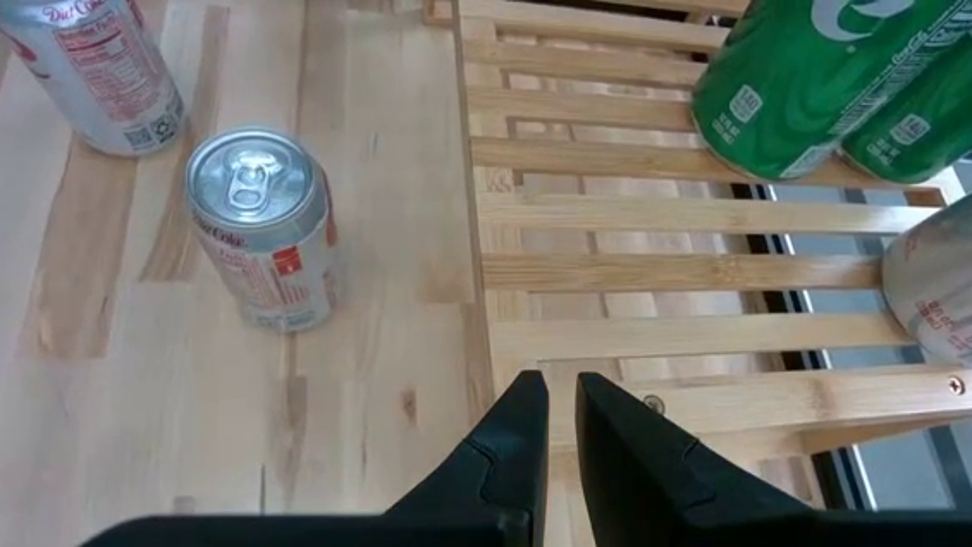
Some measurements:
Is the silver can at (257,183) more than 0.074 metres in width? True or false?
false
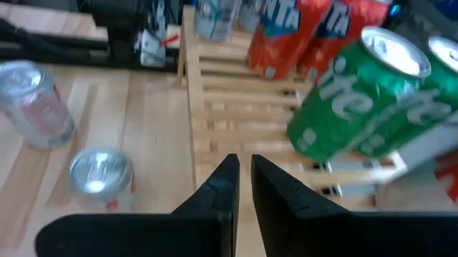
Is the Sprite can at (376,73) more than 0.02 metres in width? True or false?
true
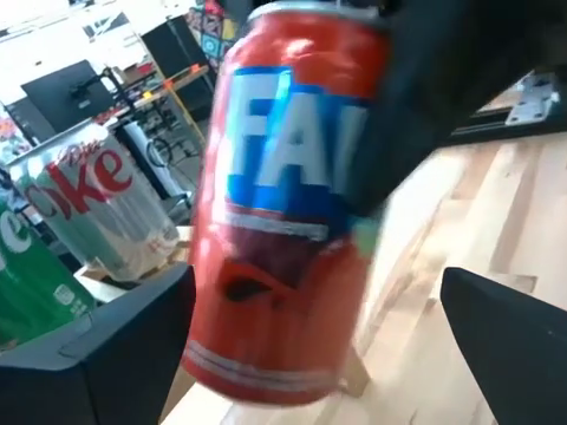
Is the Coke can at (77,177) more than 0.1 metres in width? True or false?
false
